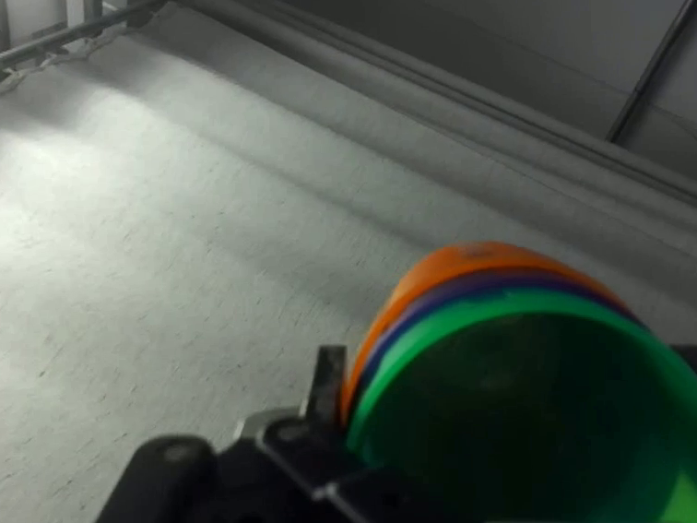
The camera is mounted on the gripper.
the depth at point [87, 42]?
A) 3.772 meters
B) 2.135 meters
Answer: B
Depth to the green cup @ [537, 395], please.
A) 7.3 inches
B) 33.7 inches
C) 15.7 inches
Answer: A
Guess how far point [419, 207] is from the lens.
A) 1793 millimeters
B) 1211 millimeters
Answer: A
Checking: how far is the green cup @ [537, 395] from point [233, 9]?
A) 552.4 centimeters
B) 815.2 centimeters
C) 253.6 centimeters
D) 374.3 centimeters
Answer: C
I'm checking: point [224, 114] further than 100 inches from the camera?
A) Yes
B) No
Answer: B
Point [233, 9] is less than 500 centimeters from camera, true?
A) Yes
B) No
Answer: A
